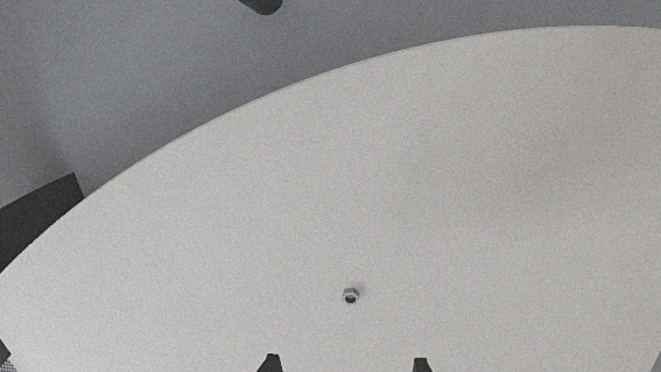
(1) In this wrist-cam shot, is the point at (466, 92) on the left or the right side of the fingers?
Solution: Confirmed: right.
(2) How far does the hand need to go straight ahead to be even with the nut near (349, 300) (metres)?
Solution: Something like 0.097 m.
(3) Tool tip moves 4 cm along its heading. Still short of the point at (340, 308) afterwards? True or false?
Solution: True
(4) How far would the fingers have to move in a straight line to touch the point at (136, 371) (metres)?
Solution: 0.388 m away.
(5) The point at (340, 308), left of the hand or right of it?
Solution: My answer: left.
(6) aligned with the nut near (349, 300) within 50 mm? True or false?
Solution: True
